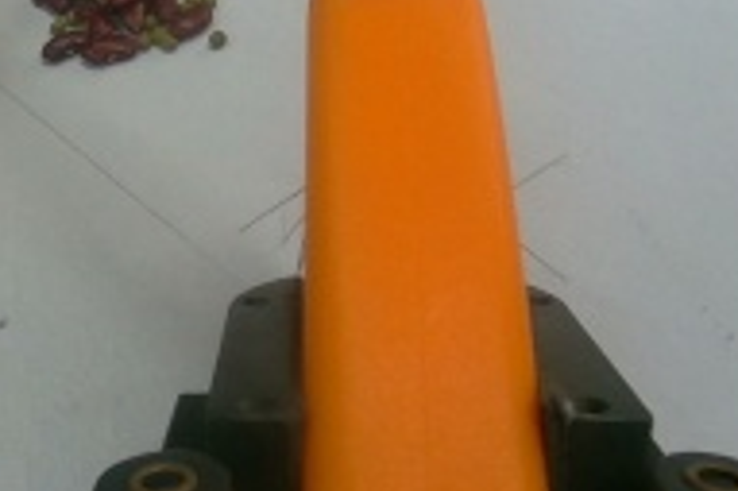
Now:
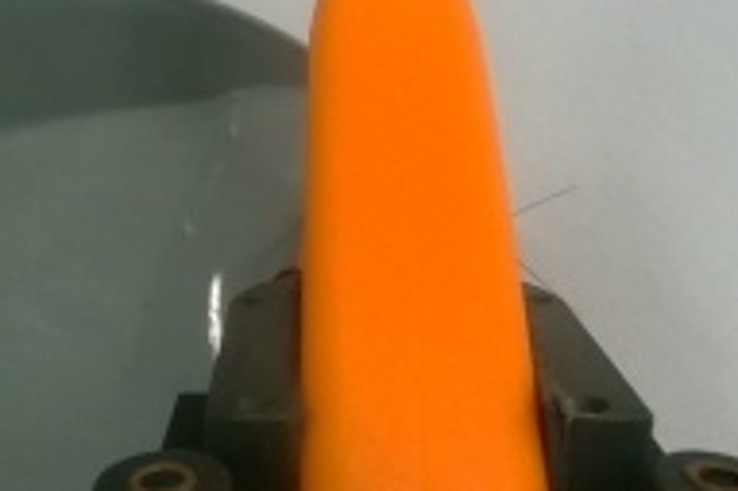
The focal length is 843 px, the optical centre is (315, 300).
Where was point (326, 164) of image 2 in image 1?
moved
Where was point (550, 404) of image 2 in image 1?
on the gripper
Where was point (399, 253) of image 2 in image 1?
moved
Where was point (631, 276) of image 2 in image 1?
out of view
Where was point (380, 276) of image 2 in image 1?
moved
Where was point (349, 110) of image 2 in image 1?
moved
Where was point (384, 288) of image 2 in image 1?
moved
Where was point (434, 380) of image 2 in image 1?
moved
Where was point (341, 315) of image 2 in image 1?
moved
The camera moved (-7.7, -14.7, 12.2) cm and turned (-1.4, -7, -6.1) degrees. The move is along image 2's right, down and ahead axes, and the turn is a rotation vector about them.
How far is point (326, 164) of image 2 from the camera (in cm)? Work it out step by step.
Same point in image 1: it moved, so can't triangulate
Depth by eye ~ 9.7 cm
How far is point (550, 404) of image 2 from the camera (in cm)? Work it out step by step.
Same point in image 1: it moves with the camera, so can't triangulate
Depth by eye ~ 7.8 cm
